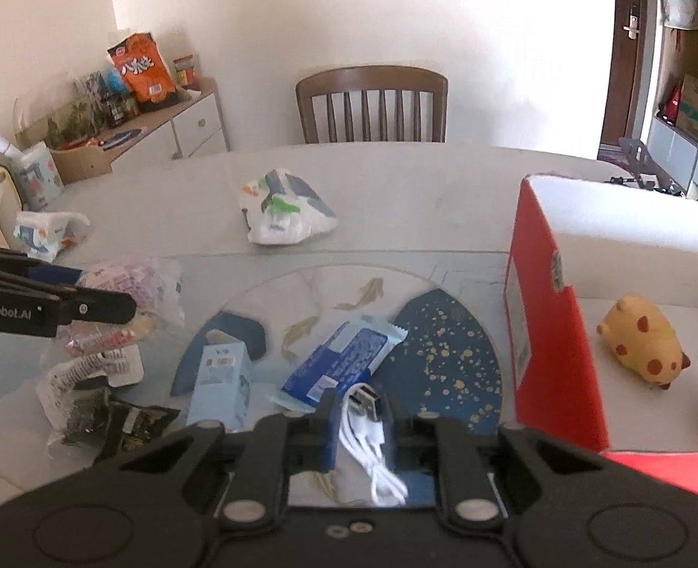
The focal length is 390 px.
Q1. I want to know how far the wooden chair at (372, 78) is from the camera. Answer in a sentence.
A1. The wooden chair at (372, 78) lies at roughly 42.0 inches from the camera.

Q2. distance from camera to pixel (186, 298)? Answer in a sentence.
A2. Measured from the camera, pixel (186, 298) is 14.1 inches away.

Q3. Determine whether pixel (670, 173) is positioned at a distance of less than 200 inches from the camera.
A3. yes

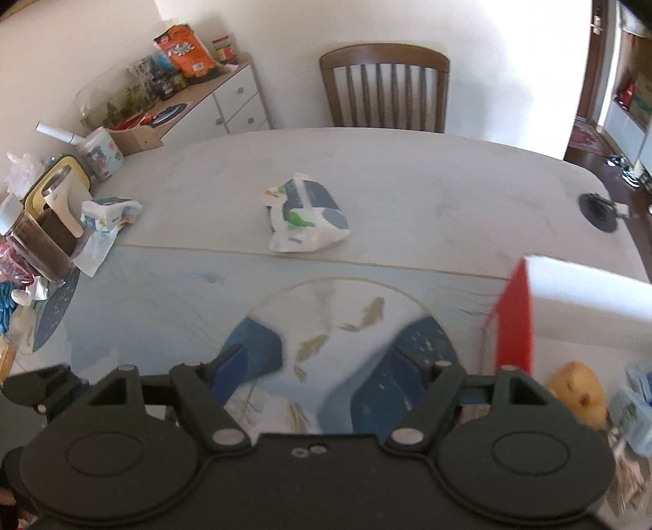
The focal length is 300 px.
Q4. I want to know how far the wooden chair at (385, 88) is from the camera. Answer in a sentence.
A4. The wooden chair at (385, 88) lies at roughly 37.0 inches from the camera.

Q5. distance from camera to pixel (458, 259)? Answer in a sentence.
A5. Measured from the camera, pixel (458, 259) is 12.4 inches away.

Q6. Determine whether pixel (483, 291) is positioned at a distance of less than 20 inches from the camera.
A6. yes

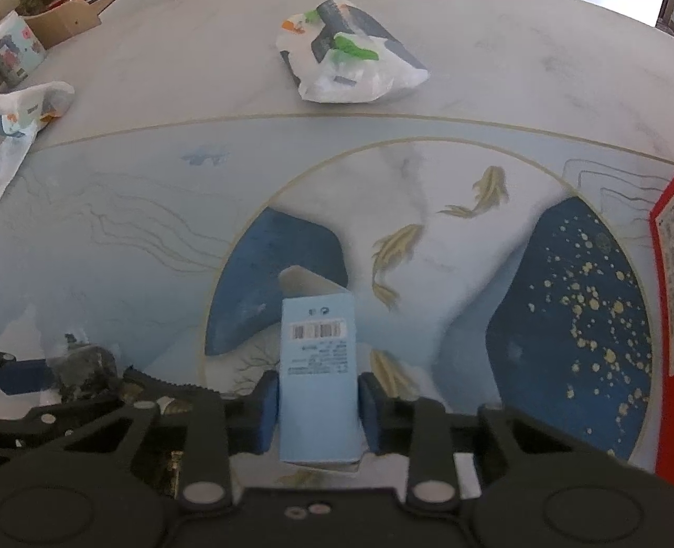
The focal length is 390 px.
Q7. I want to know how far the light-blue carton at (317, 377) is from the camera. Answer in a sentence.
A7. The light-blue carton at (317, 377) lies at roughly 5.2 inches from the camera.

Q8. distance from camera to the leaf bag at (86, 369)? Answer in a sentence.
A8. Measured from the camera, the leaf bag at (86, 369) is 6.4 inches away.

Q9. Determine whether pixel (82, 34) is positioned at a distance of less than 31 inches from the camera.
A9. yes

